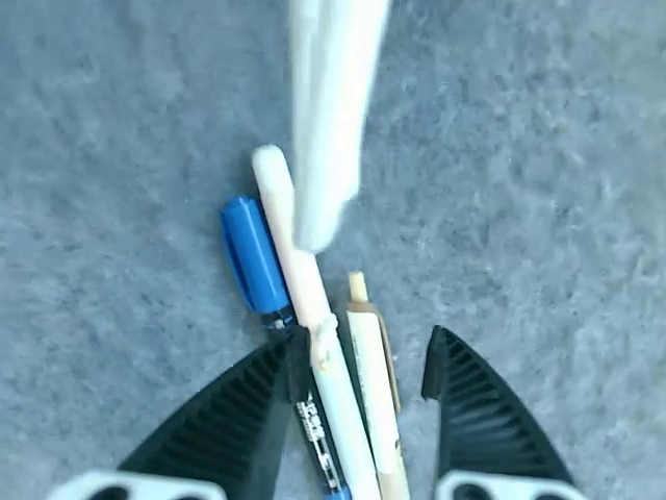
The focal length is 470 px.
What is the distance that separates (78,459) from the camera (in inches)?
6.69

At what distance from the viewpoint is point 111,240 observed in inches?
6.36

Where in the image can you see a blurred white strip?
(328,115)

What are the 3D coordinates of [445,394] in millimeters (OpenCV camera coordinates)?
(21, 31, 100)

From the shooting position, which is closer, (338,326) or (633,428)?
(338,326)

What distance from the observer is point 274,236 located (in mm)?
160

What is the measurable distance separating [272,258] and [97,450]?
0.095 metres

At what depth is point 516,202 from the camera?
17.6 cm

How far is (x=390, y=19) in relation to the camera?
0.535ft

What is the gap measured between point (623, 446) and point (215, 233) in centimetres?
18.8

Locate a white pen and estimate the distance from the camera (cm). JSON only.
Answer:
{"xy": [297, 260], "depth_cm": 16.1}

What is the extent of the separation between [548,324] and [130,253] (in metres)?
0.158

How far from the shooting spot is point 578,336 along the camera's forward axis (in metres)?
0.187

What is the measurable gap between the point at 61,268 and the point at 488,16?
173mm

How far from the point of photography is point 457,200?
17.4 centimetres

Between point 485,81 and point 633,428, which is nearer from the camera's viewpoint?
point 485,81

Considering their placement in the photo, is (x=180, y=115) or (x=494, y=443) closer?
(x=494, y=443)

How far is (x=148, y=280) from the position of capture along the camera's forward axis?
0.540 ft

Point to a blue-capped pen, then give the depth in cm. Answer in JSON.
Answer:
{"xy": [253, 254], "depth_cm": 15.8}

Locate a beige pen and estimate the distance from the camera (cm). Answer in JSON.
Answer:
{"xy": [373, 365], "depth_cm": 17.1}

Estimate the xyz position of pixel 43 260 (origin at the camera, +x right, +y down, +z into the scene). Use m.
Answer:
(-0.102, 0.004, 0.160)
